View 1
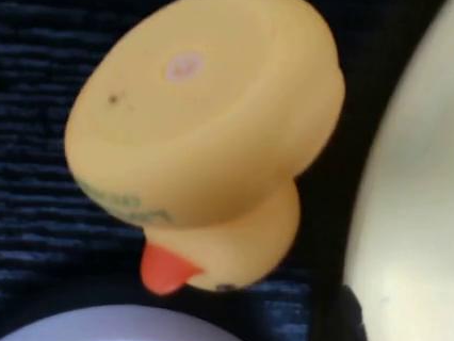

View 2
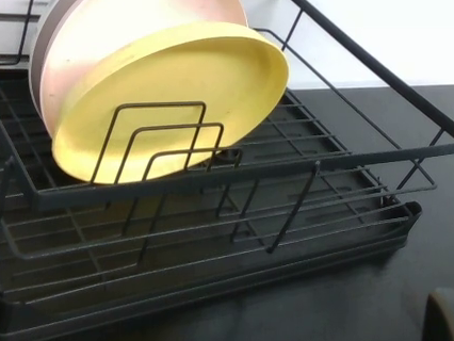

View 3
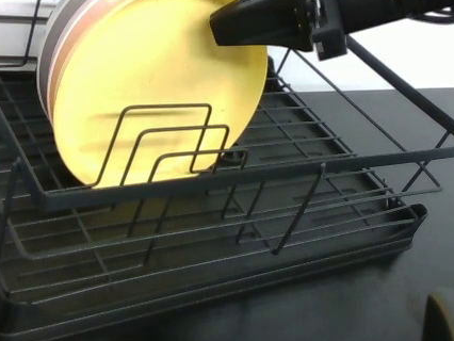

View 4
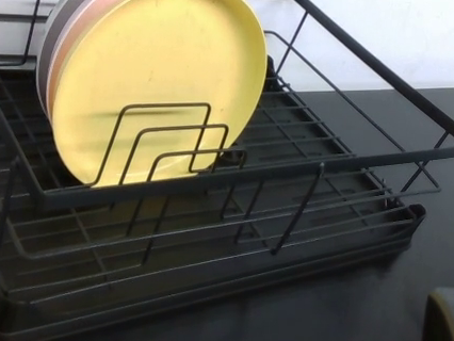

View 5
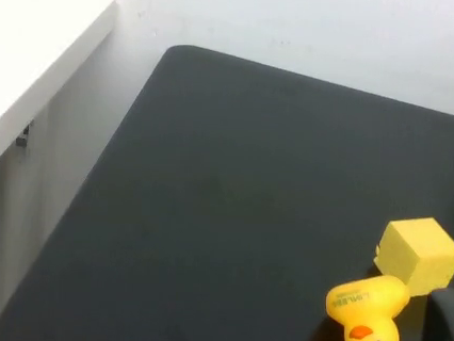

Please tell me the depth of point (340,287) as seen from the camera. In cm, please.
About 36.8 cm.
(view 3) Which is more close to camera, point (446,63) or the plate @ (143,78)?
I'd say the plate @ (143,78).
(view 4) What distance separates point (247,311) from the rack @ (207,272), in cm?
Around 4.5 cm.
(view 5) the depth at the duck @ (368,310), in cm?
The camera is 35.5 cm from the duck @ (368,310).
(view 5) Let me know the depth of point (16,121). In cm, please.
Roughly 49.0 cm from the viewpoint.
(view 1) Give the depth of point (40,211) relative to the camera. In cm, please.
Close to 13.0 cm.
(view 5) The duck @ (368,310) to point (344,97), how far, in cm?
About 33.6 cm apart.
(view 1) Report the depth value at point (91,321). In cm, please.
About 12.9 cm.
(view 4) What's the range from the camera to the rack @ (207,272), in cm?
I'd estimate 51.3 cm.
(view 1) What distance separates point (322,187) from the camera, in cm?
I'd say 13.4 cm.
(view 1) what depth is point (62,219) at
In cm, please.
Close to 13.1 cm.
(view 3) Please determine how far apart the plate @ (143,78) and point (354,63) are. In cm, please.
approx 47.4 cm
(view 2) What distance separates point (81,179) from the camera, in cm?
Roughly 52.3 cm from the viewpoint.
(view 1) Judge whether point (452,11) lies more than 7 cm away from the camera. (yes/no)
yes
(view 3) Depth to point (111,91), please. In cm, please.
The camera is 51.3 cm from point (111,91).
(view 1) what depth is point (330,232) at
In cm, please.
The depth is 13.5 cm.
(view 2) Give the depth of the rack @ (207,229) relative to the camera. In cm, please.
55.9 cm from the camera.
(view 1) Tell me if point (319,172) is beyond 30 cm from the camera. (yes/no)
no
